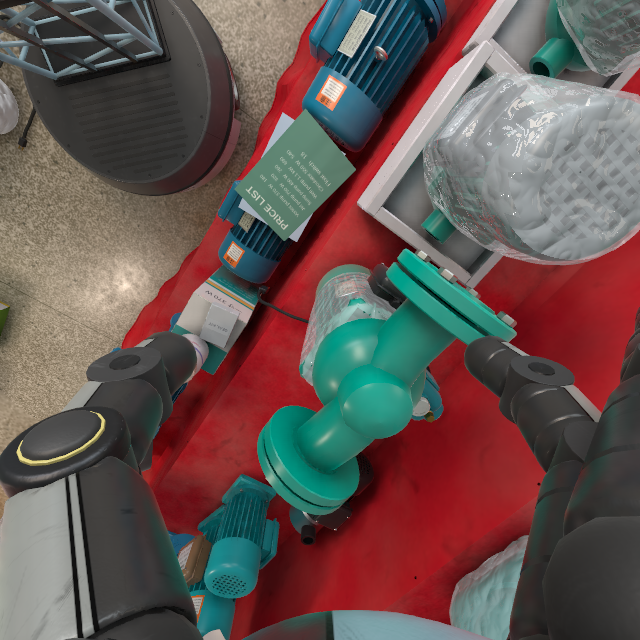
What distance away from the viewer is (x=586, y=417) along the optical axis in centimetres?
10.1

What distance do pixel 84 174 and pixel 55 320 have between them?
0.712 m

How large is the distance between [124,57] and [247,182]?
49.5 cm

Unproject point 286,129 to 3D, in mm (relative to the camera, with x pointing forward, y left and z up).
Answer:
(843, 85, 481)

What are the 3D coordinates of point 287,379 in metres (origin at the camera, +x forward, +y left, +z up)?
(0.920, 0.090, -0.164)

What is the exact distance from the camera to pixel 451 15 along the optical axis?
0.904 meters

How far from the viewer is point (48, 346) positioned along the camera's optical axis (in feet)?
5.392

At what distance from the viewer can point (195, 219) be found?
1.404m

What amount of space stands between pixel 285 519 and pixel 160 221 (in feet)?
4.134

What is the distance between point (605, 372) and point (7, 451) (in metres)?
0.780

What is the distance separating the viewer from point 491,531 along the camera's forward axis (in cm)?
62.1

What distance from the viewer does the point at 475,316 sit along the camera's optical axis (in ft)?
1.107

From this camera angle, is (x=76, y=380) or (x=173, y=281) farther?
(x=76, y=380)

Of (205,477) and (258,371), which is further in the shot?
(205,477)

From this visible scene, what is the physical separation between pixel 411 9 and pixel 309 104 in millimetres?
293

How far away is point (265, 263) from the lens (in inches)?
39.35

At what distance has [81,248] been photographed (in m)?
1.451

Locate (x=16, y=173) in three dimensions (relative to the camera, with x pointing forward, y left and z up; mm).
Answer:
(1331, 1211, 585)

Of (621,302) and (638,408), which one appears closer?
(638,408)

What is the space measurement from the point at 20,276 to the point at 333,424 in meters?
1.763

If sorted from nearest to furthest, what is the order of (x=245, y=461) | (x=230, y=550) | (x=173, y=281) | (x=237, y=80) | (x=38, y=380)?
(x=230, y=550)
(x=245, y=461)
(x=237, y=80)
(x=173, y=281)
(x=38, y=380)

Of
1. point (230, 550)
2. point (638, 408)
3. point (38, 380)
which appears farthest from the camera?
point (38, 380)

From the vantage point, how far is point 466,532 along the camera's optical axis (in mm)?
657
